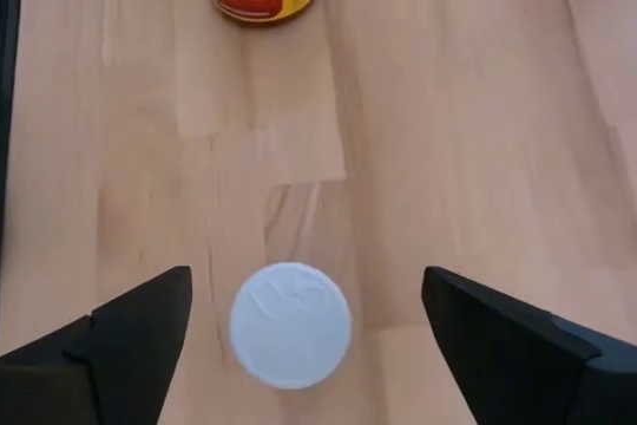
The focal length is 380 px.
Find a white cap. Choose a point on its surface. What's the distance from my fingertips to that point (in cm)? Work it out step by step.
Where the fingertips would meet: at (312, 279), depth ≈ 10.9 cm
White cap: at (290, 326), depth ≈ 11.5 cm
Forward = object depth - fingertip depth = 11.5 - 10.9 = 0.6 cm
Right of the fingertips ≈ -0.6 cm
Down from the fingertips ≈ 1.5 cm
Distance = √(forward² + right² + down²) = √(0.6² + (-0.6)² + 1.5²) = 1.7 cm
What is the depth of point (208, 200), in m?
0.21
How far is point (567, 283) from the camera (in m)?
0.18
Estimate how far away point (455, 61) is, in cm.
21.7
